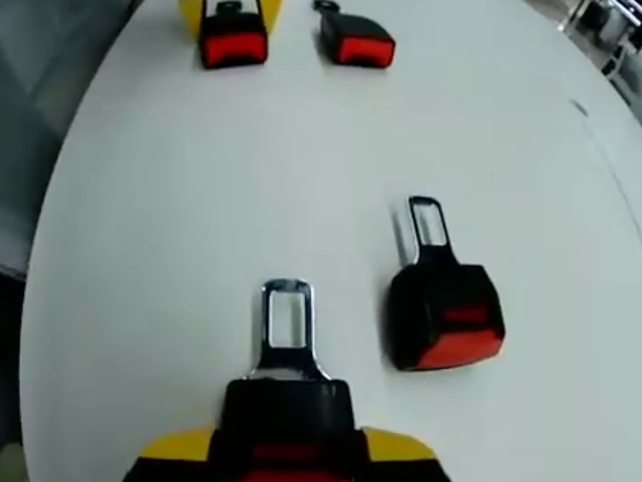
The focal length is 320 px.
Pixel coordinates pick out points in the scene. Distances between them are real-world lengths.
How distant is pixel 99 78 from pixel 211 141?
0.14m

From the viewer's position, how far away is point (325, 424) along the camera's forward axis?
0.342 ft

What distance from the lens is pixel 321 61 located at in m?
0.23

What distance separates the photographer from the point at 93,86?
19.5cm

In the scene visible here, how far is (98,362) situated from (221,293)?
2.70 inches

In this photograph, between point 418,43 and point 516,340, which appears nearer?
point 516,340

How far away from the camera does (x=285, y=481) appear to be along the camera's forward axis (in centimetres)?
9.0

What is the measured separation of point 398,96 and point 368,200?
11.0cm

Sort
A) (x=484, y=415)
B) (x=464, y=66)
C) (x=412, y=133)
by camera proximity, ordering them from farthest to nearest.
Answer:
1. (x=464, y=66)
2. (x=412, y=133)
3. (x=484, y=415)

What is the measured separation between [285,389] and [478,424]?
0.10 m

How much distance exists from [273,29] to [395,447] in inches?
12.58

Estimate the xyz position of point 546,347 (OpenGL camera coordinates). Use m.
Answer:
(0.144, -0.058, -0.158)

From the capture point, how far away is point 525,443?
0.13 m

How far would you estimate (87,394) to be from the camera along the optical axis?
0.11 meters

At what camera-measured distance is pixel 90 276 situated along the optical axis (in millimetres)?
130

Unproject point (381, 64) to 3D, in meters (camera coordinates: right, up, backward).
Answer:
(0.054, 0.146, -0.235)

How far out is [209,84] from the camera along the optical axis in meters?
0.20

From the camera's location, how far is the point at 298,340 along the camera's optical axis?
0.445 feet

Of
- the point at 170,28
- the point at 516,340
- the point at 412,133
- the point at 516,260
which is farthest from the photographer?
the point at 170,28

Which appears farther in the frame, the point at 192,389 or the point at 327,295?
the point at 327,295

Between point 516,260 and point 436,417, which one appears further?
point 516,260

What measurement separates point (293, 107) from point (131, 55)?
0.17 m

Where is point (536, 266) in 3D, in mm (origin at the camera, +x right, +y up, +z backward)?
(145, -10, -182)
